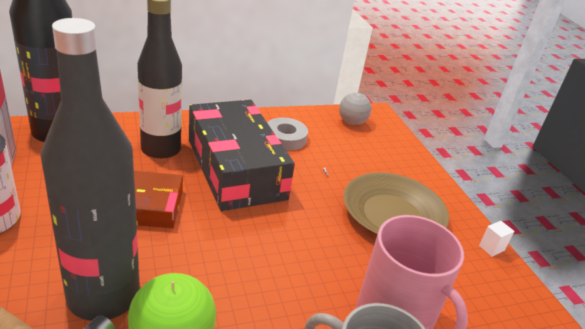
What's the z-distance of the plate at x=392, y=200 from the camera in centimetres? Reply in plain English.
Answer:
It's roughly 76.7 centimeters from the lens.
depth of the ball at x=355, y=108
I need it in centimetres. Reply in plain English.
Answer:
Somewhere near 90.0 centimeters.
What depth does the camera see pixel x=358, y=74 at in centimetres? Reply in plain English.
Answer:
Estimated at 284.2 centimeters.
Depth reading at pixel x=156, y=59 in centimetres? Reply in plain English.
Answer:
That's 69.7 centimeters.
